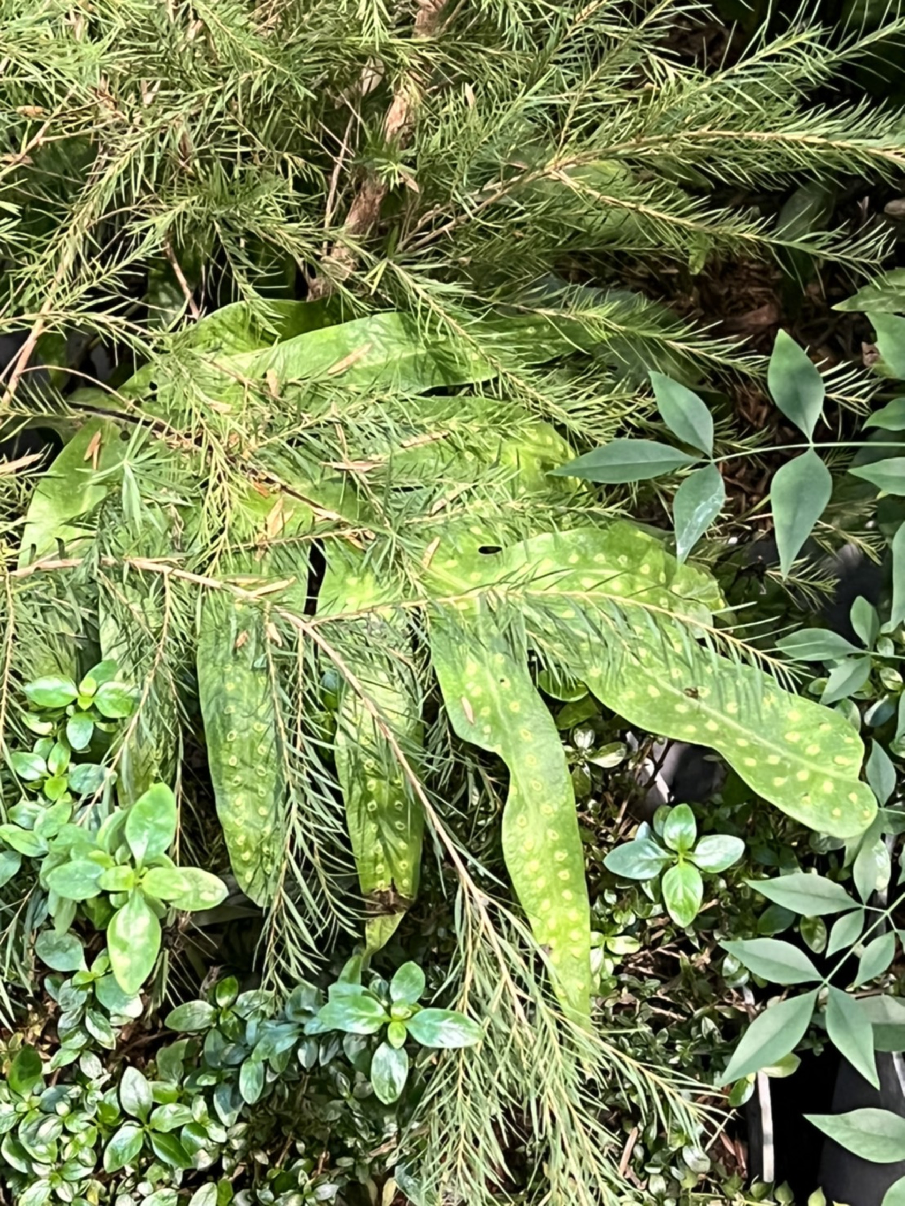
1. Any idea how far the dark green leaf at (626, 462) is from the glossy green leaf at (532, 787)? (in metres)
Approximately 0.136 m.
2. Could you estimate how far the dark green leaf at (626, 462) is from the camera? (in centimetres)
Looks like 47.4 cm.
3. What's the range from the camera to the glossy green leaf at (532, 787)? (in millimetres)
506 mm, roughly.
